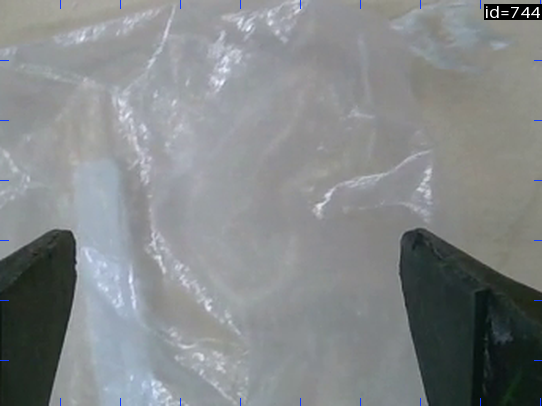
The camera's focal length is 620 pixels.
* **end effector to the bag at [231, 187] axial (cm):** 6.5
